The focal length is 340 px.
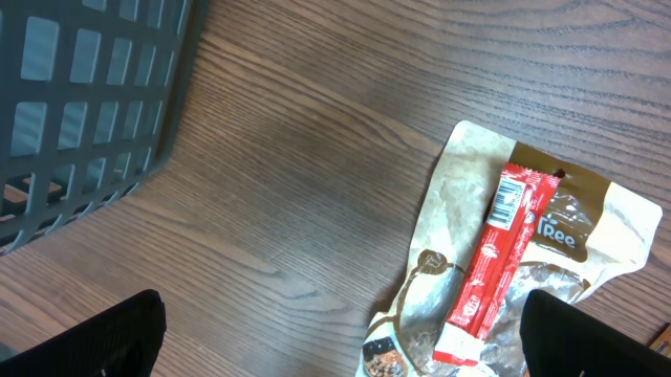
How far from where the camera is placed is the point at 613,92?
0.747 ft

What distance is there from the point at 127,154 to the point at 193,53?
0.325 feet

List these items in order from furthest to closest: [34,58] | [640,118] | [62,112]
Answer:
1. [640,118]
2. [62,112]
3. [34,58]

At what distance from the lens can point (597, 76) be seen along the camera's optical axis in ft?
0.747

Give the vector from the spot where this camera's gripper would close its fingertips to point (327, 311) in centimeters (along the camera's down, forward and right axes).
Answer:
(7.7, 21.3, -0.7)

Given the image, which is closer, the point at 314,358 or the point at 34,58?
the point at 34,58

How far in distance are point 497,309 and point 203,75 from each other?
289mm

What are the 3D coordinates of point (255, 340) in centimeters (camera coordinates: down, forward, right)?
(14.9, 33.3, -8.0)

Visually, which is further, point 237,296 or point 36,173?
point 237,296

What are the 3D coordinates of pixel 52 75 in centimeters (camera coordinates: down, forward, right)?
(-5.0, 14.7, -12.4)

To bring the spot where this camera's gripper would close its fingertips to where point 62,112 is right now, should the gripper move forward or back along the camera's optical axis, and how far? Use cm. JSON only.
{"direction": "forward", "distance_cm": 6.6}

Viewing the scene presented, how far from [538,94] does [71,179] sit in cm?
29.9

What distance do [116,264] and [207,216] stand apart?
0.124 m

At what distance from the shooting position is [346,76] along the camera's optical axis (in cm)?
26.0

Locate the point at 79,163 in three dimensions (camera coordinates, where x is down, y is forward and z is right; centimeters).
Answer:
(-1.4, 18.8, -14.4)

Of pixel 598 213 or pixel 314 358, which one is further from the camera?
pixel 314 358

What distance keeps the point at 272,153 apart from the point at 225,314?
0.169 m

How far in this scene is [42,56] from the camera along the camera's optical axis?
0.467 ft

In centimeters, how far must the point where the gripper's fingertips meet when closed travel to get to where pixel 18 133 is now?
15.5

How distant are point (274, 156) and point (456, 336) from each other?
0.655 feet

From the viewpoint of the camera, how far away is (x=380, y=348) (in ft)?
0.921

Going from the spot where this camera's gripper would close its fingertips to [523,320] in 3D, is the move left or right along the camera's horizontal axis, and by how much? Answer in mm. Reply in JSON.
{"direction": "right", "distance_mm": 47}

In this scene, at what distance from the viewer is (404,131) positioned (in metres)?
0.260

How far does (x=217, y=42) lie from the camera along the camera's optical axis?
0.896 feet

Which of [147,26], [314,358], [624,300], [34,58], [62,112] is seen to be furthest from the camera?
[314,358]

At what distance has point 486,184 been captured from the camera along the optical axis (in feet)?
0.786

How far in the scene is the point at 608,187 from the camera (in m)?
0.235
